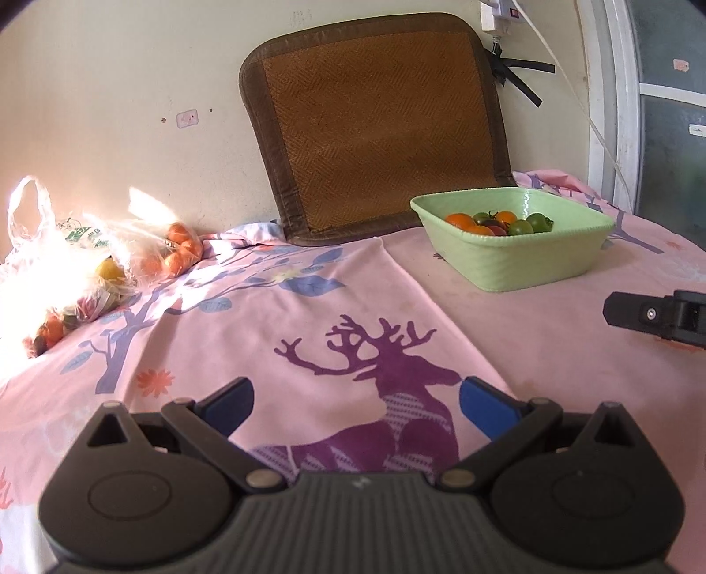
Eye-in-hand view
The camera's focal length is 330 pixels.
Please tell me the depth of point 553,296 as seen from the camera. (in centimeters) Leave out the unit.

23.7

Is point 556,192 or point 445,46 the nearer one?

point 445,46

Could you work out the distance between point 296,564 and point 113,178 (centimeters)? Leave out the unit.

57.1

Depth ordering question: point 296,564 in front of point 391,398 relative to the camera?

yes

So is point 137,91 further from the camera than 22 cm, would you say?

yes

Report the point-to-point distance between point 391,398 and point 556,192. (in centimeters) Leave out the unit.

51.9

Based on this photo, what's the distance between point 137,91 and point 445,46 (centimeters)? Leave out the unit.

47.2

